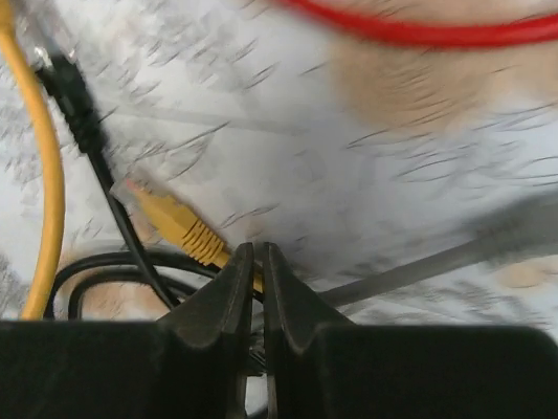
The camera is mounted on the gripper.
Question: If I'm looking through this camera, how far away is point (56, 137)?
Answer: 0.133 meters

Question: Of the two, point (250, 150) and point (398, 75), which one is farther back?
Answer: point (250, 150)

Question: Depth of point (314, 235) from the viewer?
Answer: 0.142 meters

